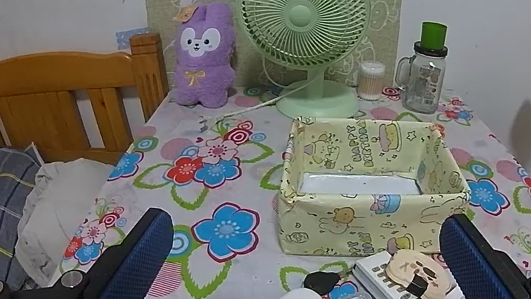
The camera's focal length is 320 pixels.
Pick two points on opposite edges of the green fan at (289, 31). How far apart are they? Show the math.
Actual span ≈ 20.7 cm
Endpoints: (244, 31), (365, 31)
Span in the image = 365 - 244 = 121 px
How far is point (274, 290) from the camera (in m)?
0.307
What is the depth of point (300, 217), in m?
0.313
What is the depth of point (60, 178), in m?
0.523
